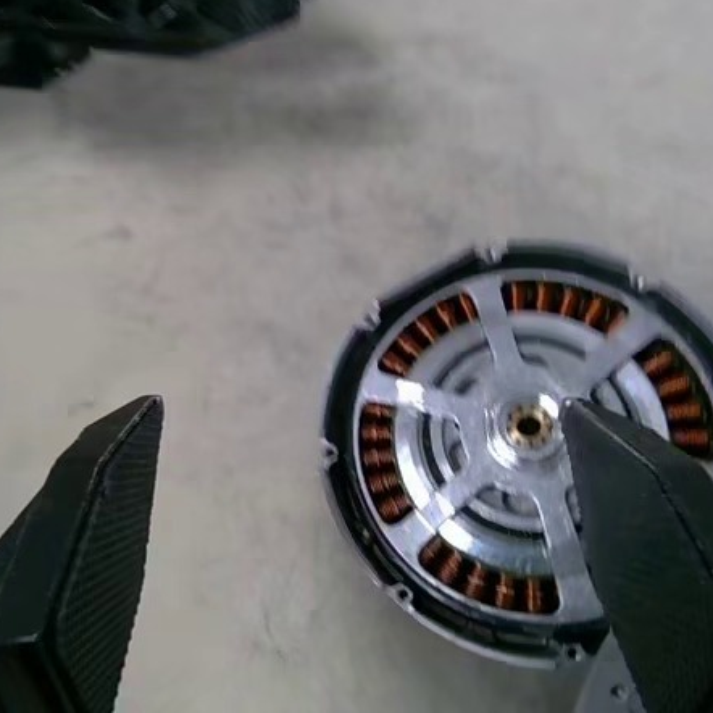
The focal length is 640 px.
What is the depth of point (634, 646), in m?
0.080
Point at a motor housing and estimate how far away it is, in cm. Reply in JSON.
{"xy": [544, 296], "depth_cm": 14.7}
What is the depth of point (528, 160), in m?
0.184
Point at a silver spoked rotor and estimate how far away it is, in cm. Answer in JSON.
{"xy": [494, 339], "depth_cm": 14.6}
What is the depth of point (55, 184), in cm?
22.7
